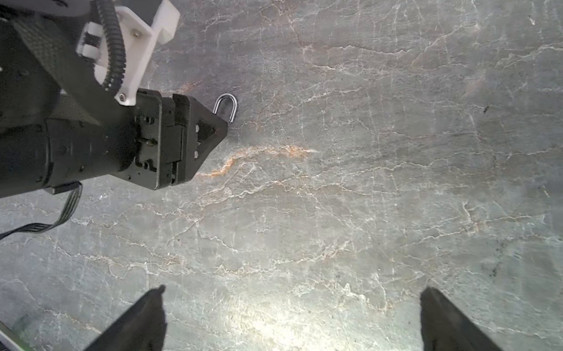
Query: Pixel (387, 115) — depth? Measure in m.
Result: Roughly 0.255 m.
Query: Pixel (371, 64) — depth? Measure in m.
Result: Roughly 0.264 m.
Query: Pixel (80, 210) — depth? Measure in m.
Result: Roughly 0.408 m.
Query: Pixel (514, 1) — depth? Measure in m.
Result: Roughly 0.220 m.
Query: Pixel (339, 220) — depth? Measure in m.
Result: Roughly 0.265 m.
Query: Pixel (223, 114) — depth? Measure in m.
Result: Roughly 0.329 m.
